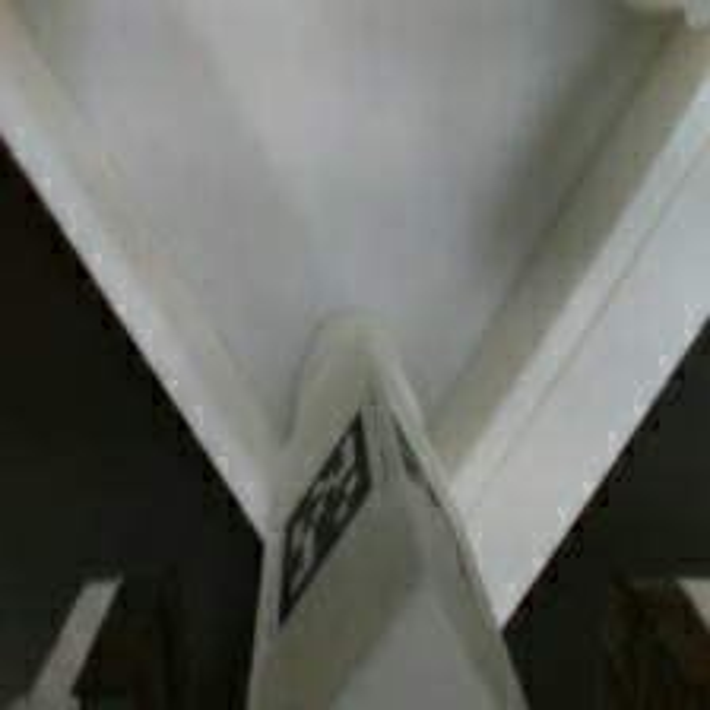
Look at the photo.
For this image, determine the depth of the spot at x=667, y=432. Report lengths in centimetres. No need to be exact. 16 cm
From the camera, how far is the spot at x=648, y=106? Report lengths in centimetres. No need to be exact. 14 cm
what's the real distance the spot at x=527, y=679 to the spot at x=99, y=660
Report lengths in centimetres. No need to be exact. 14 cm
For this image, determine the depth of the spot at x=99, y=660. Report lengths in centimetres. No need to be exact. 7 cm
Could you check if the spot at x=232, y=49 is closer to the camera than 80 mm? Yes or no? No
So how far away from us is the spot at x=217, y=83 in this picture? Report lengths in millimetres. 137 mm
